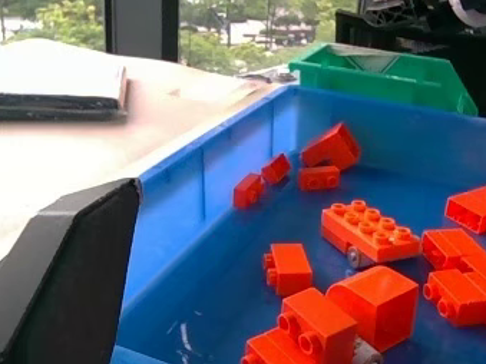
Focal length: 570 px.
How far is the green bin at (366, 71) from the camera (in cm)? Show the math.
True size ≈ 16.1 cm
Opposite edges: (296, 59), (464, 89)
Apparent size = sqrt((464 - 296)^2 + (89 - 59)^2) = 171 px
Depth = focal length * true size / apparent size = 570 * 16.1 / 171 = 53.7 cm
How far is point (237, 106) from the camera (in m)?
0.643
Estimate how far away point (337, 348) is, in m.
0.241
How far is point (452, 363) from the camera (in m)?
0.269
